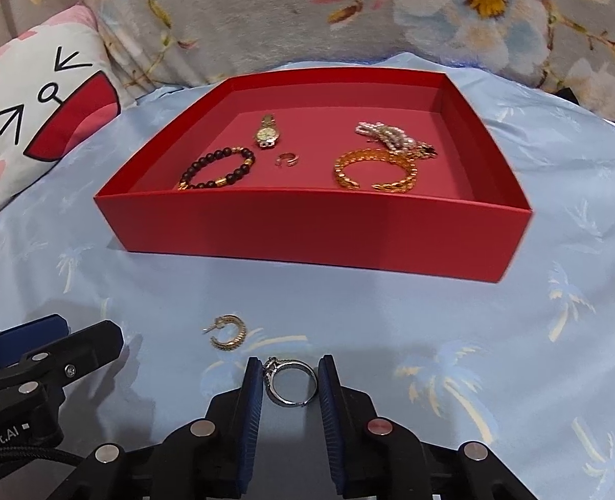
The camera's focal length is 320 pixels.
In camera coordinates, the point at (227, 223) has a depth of 15.9 cm.
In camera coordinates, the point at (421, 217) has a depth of 13.3 cm.
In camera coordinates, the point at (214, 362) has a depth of 13.3 cm.
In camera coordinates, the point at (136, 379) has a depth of 12.7 cm.
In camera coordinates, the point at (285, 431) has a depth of 10.9 cm.
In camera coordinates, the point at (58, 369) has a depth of 8.3 cm.
